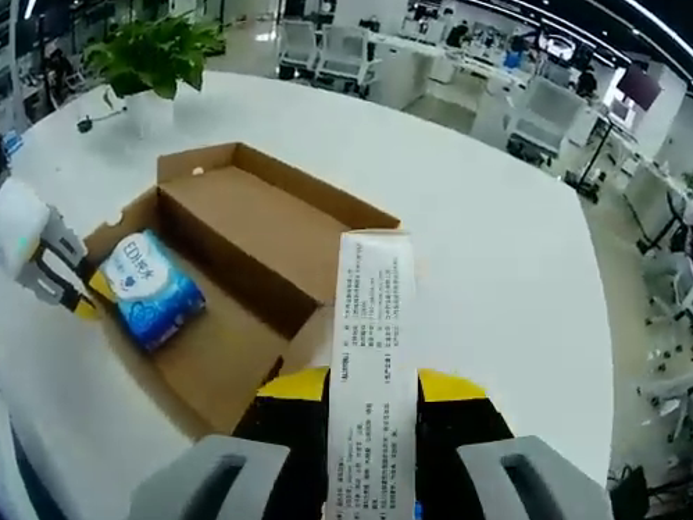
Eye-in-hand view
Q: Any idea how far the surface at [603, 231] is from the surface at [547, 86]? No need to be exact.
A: Approx. 1.7 metres.
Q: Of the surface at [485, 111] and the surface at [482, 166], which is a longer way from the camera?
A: The surface at [485, 111].
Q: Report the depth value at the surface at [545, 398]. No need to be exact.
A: Approx. 0.3 metres.
